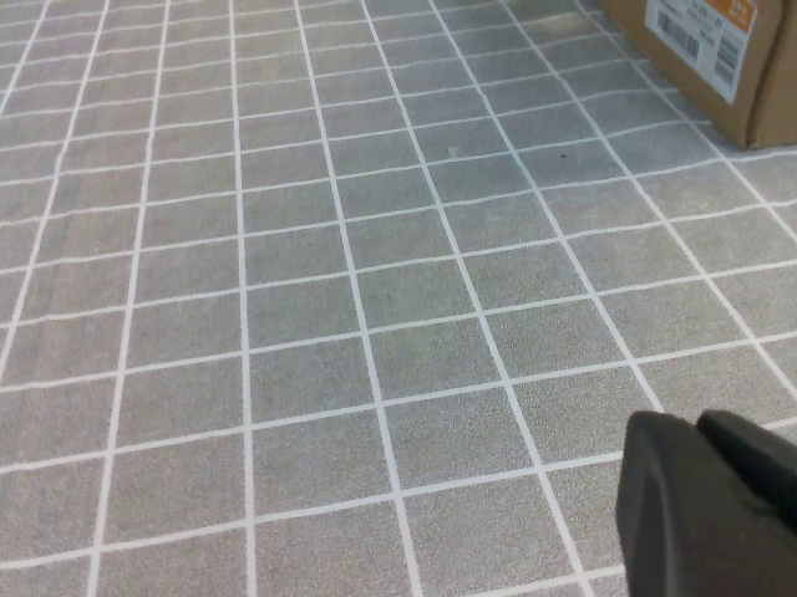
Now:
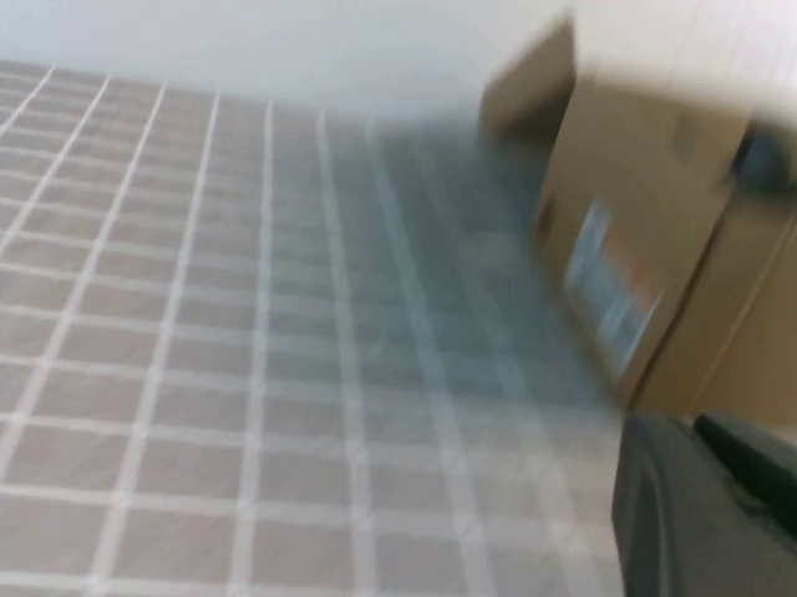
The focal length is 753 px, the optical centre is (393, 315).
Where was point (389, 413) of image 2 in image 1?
[481, 214]
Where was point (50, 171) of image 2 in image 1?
[91, 62]
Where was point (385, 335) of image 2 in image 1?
[461, 136]
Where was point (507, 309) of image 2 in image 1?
[589, 72]
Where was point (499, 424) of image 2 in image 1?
[602, 196]
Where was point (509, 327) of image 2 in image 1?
[596, 91]
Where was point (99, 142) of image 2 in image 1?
[129, 19]
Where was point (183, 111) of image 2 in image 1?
out of view
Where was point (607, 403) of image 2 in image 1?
[719, 143]
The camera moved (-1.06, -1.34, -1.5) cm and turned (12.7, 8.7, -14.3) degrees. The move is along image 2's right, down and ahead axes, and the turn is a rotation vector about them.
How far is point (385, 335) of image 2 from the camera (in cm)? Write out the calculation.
In image 1: (461, 136)
Lens distortion: small
Without the rotation = (461, 136) rotated by (-12.7, -8.7, 14.3) degrees = (367, 313)
Shift in y = 313 - 335 = -22 px
Pixels from centre = 313 - 315 = -2 px
Depth = (focal length * move down - pixels from centre * move ahead) / shift = (753 * (-1.34) - (-2) * (-1.5)) / (-22) = (-1009.02 - 3) / (-22) = -1012.02 / (-22) = 46.0 cm
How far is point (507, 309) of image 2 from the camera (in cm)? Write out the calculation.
In image 1: (589, 72)
Lens distortion: small
Without the rotation = (589, 72) rotated by (-12.7, -8.7, 14.3) degrees = (496, 288)
Shift in y = 288 - 309 = -21 px
Pixels from centre = 288 - 315 = -27 px
Depth = (focal length * move down - pixels from centre * move ahead) / shift = (753 * (-1.34) - (-27) * (-1.5)) / (-21) = (-1009.02 - 40.5) / (-21) = -1049.52 / (-21) = 50.0 cm
